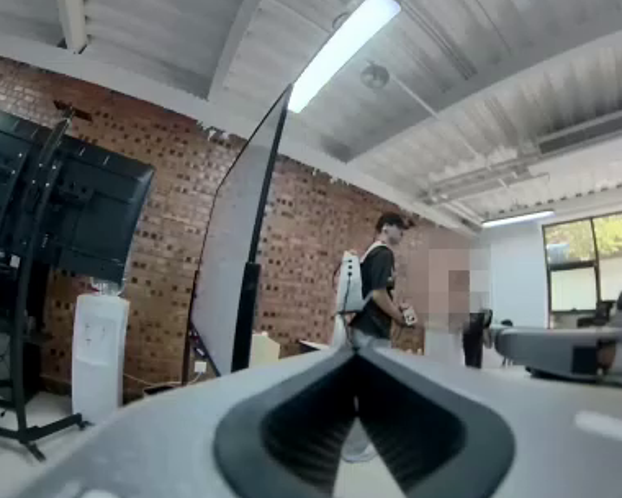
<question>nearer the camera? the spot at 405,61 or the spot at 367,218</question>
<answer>the spot at 405,61</answer>
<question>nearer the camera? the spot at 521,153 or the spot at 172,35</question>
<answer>the spot at 172,35</answer>
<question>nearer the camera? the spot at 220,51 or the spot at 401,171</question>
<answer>the spot at 220,51</answer>
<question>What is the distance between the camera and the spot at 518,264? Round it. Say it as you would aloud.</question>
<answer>three hundred eleven centimetres</answer>
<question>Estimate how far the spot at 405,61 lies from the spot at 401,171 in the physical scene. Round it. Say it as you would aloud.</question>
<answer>one hundred fifty-seven centimetres</answer>
